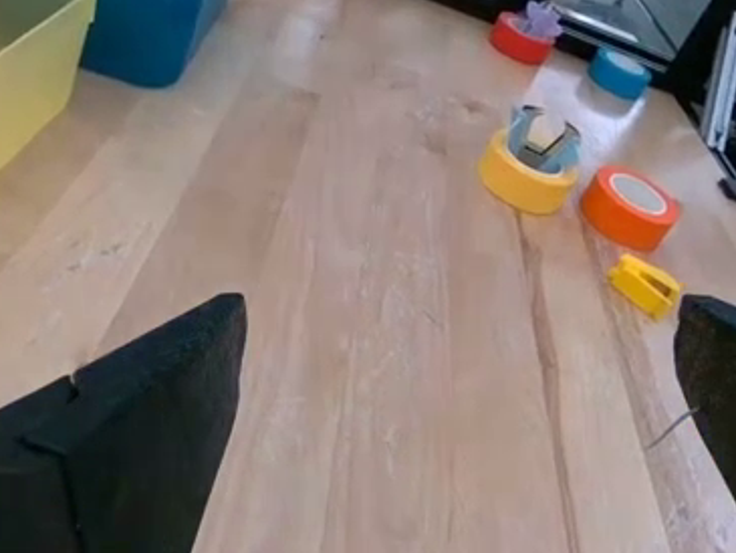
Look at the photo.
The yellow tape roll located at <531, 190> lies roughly 31.5 centimetres from the fingertips.
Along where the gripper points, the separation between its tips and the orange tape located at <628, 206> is 30.2 centimetres.
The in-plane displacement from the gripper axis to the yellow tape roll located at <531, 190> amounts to 7.5 centimetres right and 8.0 centimetres down.
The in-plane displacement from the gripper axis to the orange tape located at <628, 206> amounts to 14.1 centimetres right and 9.3 centimetres down.
